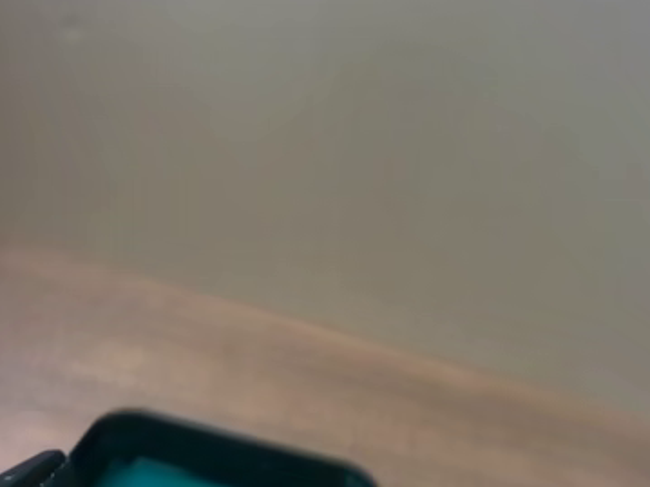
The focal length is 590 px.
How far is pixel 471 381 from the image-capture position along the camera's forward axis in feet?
2.017

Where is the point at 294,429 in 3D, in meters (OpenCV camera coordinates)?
(-0.024, 0.151, 0.471)

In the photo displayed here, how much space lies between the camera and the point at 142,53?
0.580 m

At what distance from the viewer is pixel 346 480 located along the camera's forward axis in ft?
1.236

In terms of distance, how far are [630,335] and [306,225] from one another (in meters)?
0.368

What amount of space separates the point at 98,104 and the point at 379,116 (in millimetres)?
276

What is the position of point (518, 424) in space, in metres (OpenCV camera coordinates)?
(0.191, 0.178, 0.556)

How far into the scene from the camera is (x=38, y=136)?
0.621 metres

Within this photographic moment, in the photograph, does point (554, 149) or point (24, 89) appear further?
point (24, 89)

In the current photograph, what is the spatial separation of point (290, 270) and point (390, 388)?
0.164 meters

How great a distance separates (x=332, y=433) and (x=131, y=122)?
0.360 m

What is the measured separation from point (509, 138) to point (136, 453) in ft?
1.375

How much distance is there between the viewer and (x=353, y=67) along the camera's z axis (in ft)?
1.828

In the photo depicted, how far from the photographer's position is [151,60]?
0.581m

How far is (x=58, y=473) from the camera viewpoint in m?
0.091

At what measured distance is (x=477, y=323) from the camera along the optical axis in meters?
0.622

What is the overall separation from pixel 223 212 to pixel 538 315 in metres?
0.350

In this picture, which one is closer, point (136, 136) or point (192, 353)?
point (192, 353)

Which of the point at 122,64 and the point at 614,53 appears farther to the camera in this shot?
the point at 122,64

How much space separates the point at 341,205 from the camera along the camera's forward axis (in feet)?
1.972

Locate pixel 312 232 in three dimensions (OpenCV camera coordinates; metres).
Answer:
(-0.012, -0.011, 0.615)
